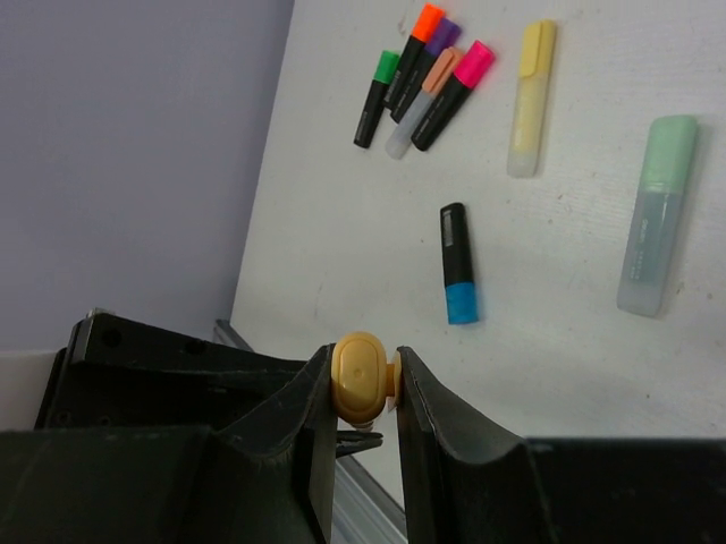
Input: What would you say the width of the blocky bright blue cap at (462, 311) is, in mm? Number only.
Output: 23
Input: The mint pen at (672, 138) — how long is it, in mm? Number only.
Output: 117
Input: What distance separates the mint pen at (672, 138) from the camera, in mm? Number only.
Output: 253
